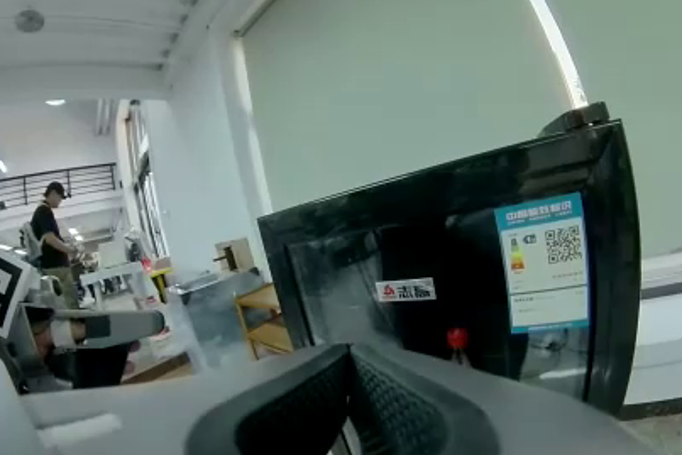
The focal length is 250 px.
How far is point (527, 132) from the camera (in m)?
0.81
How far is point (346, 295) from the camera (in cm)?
27.5
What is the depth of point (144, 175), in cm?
395.2
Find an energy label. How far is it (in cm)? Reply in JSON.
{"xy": [550, 263], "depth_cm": 16.7}
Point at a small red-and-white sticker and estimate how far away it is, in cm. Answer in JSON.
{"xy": [408, 288], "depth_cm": 23.4}
